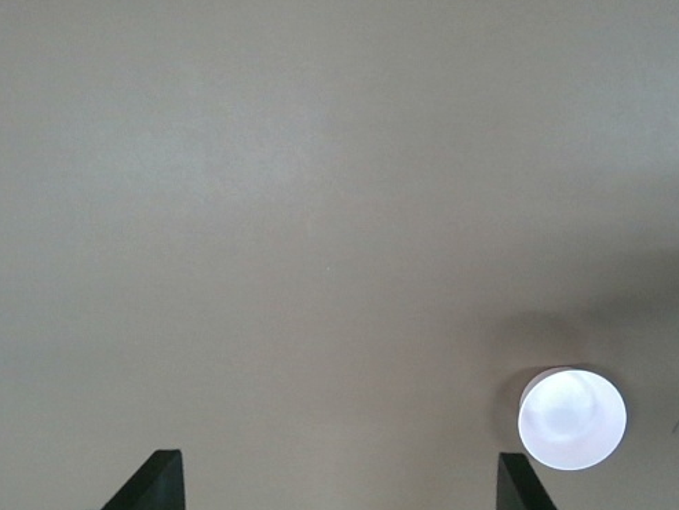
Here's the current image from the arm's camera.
In this picture, how far from the camera is the spot at column 53, row 498 (centimeters)?
69.3
In this picture, how far from the camera is the spot at column 373, row 281 (centimeters)?
61.1
In this picture, how far from the camera is the spot at column 383, row 174 (centimeters)?
59.5
In this picture, how far from the camera is the spot at column 354, row 161 (centimeters)?
59.6
In this picture, how far from the camera is the spot at column 383, row 294 (centimeters)?
61.2
In this picture, how far from the camera is the spot at column 586, row 332 (centimeters)?
59.1
The spot at column 408, row 110 — depth (centimeters)?
58.3
